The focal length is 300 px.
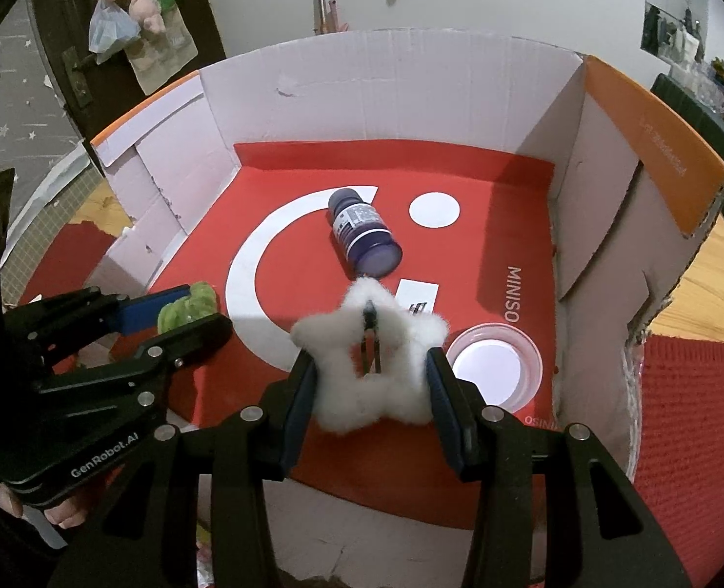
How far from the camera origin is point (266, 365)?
0.141m

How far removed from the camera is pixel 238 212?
215 millimetres

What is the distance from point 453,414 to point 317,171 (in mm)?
204

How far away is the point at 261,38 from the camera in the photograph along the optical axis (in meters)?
0.923

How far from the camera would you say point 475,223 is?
0.170 meters

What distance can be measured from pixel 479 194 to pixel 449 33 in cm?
10.6

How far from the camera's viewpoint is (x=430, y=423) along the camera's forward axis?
11.2 centimetres

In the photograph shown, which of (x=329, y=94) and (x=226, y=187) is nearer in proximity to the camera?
(x=329, y=94)

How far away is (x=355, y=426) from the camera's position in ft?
0.339

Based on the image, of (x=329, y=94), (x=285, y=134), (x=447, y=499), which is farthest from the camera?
(x=285, y=134)

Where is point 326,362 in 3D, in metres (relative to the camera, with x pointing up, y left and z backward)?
(-0.026, 0.013, -0.111)

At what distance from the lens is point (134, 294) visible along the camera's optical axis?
17.6cm

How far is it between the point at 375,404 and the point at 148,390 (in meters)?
0.088

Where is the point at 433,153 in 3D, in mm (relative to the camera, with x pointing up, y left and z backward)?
(95, -48, -184)

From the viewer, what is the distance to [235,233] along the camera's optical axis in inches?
7.95

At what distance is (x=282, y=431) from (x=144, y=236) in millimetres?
190

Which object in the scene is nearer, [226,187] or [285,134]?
[285,134]

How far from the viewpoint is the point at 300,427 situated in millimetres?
86

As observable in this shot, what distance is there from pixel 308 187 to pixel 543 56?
0.608ft

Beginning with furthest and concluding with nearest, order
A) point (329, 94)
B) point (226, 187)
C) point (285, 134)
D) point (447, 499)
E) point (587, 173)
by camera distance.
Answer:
point (226, 187), point (285, 134), point (329, 94), point (587, 173), point (447, 499)

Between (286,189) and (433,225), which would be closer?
(433,225)

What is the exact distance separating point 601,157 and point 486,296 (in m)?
0.094

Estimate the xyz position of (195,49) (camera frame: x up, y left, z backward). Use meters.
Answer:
(1.081, 0.763, -0.851)
